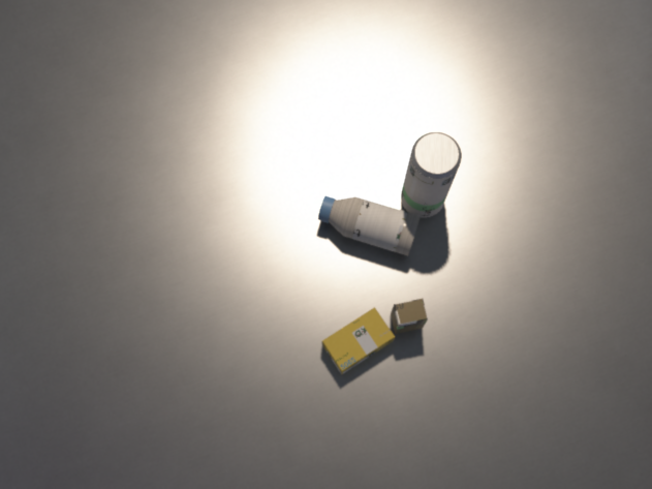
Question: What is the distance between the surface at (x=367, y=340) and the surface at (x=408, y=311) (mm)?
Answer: 58

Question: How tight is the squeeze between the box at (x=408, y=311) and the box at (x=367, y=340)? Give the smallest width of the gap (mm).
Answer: 6

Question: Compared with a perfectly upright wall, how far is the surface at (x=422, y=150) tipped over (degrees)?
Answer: 89

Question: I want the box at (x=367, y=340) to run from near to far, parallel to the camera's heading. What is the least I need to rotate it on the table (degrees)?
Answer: 58

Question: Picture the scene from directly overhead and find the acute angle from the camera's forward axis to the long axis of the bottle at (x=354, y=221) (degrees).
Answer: 72

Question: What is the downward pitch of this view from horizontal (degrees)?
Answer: 73

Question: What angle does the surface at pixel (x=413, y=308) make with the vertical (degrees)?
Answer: 90

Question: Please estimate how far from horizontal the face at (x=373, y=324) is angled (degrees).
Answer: 0

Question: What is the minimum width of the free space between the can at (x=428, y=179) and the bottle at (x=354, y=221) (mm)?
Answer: 6

